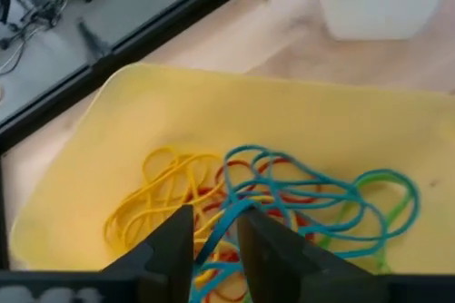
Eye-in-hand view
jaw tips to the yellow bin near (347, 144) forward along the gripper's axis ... 7.7 cm.
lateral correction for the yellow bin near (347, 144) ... Right: 8.6 cm.
